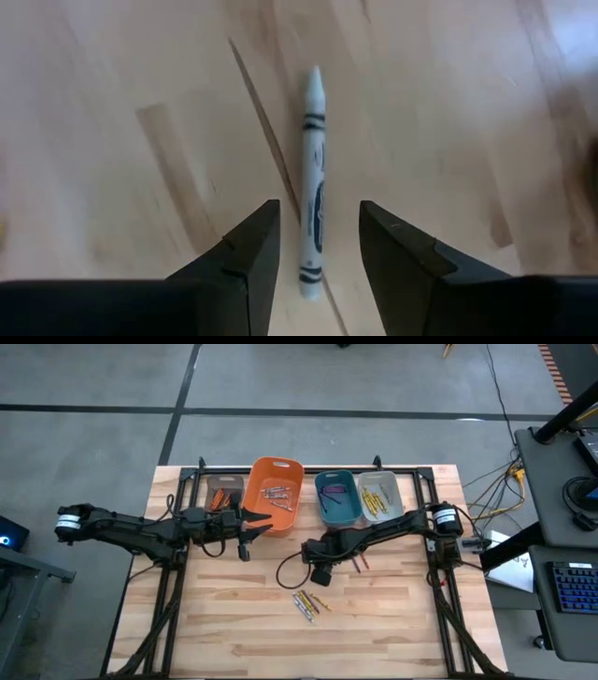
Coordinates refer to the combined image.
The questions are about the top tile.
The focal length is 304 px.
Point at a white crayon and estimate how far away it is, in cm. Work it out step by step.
Position in the image: (313, 187)
Edges: (310, 299), (316, 66)
Apparent span = √((316 − 310)² + (299 − 66)²) = 233 px
True span ≈ 9.4 cm
Depth = focal length × true span / apparent span = 304 × 9.4 / 233 = 12.3 cm
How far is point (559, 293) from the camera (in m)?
0.036
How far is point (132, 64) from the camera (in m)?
0.114
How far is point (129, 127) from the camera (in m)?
0.115
